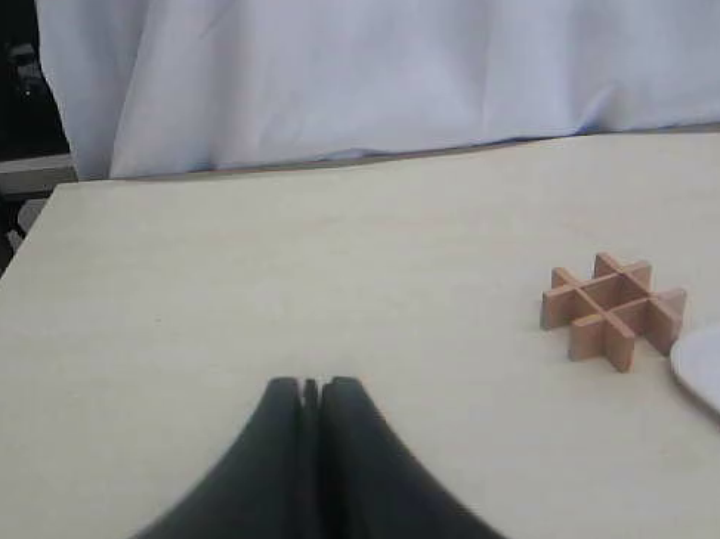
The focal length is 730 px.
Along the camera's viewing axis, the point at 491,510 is 333 mm out.
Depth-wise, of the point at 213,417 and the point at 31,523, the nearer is the point at 31,523.
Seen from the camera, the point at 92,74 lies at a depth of 639 mm.
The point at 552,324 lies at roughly 445 mm from the camera.
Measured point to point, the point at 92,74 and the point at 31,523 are 427 mm apart.
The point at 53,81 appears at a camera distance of 636 mm.
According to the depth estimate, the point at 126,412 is 402 mm from the camera.
